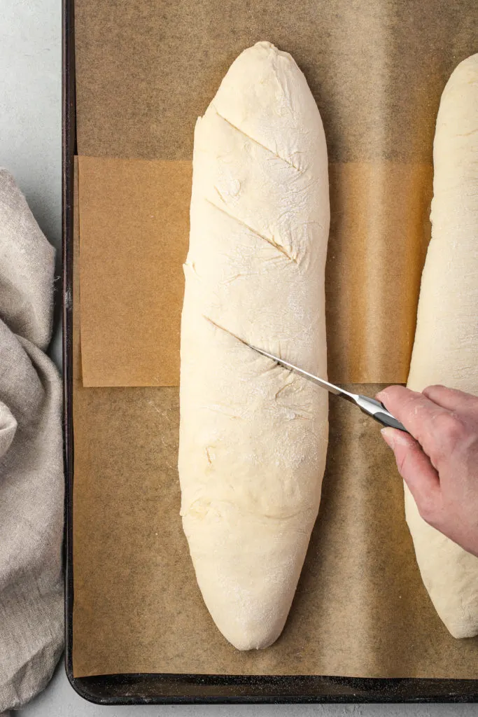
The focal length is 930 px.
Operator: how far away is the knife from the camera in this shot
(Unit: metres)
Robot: Its depth is about 0.520 m.
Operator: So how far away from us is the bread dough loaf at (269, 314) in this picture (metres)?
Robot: It's about 0.564 m away.
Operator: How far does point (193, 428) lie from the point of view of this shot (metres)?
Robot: That's 0.563 m.
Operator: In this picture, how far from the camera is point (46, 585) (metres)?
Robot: Roughly 0.595 m.
